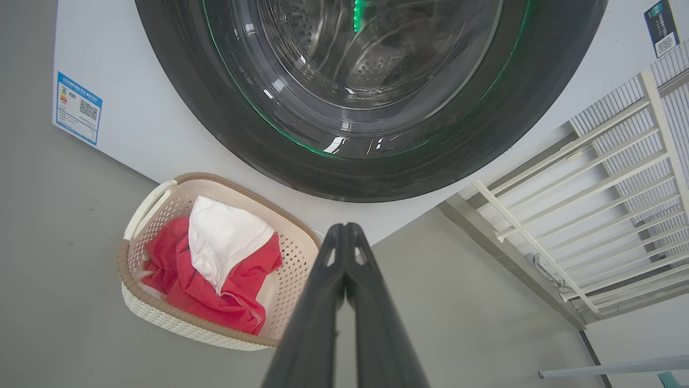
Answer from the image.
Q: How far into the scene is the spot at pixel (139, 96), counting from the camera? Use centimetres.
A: 36.7 cm.
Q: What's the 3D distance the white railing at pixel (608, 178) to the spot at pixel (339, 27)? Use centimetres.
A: 171.1 cm.
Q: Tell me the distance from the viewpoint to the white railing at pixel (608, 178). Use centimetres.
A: 132.5 cm.
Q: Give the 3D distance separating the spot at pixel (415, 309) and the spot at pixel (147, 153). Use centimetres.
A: 79.9 cm.
